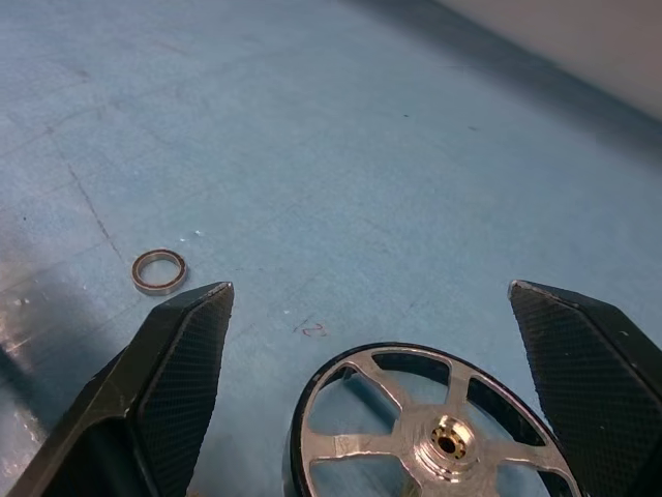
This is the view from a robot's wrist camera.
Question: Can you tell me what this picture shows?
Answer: Two black gripper fingers reach over a scuffed blue surface, with a spoked wheel with a dark rim between them and a small metal ring off to the left.

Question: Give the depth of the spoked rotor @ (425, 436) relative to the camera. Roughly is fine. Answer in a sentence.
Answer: The spoked rotor @ (425, 436) lies at roughly 0.12 m from the camera.

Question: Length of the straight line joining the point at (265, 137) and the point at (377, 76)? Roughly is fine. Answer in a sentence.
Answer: The 3D distance between the point at (265, 137) and the point at (377, 76) comes to 0.13 m.

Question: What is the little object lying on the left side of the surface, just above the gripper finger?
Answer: It is a small metal ring that looks like a thin bearing.

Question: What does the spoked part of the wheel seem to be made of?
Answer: It seems to be made of bare, silvery metal.

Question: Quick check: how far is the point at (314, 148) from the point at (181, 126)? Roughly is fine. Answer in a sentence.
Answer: Taking depth into account, the point at (314, 148) and the point at (181, 126) are 0.08 m apart.

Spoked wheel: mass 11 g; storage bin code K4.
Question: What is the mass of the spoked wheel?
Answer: 11 g

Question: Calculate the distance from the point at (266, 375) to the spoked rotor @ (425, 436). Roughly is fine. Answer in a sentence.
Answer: The real-world distance between the point at (266, 375) and the spoked rotor @ (425, 436) is approximately 0.06 m.

